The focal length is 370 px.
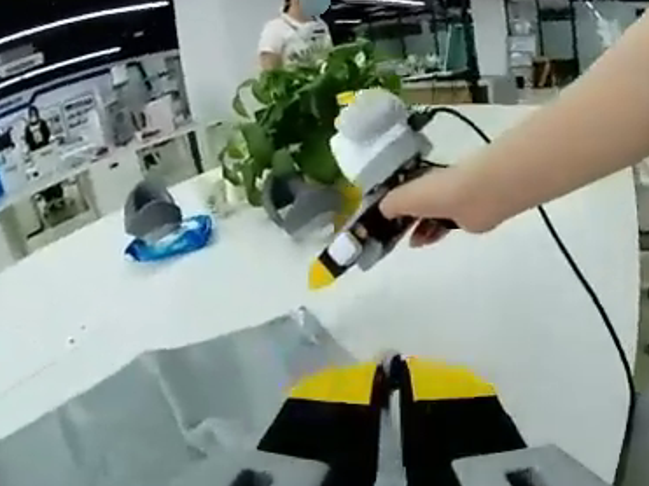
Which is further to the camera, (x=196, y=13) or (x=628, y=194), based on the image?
(x=196, y=13)

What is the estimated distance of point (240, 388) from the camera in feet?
1.088

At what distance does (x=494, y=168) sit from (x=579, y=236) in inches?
12.03

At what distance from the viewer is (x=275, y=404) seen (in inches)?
12.09

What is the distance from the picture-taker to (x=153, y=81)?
5079 mm

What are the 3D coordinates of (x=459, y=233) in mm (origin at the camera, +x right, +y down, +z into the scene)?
(193, -12, 508)

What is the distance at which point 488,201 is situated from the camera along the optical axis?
0.234 meters

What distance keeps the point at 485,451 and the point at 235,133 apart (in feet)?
2.458

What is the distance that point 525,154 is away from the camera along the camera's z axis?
0.672ft

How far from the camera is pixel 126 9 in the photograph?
3.823 m

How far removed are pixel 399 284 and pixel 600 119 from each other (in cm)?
30.6

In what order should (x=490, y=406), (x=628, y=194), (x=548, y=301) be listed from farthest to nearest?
(x=628, y=194)
(x=548, y=301)
(x=490, y=406)

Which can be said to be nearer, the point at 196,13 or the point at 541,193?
the point at 541,193

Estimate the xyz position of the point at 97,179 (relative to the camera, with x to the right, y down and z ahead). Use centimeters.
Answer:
(-168.2, -38.1, 229.6)

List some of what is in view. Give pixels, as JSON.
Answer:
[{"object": "black cable", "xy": [586, 287]}]

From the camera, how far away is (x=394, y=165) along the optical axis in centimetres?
27.5

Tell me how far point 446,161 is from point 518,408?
669mm

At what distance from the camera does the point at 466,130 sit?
1.067 metres
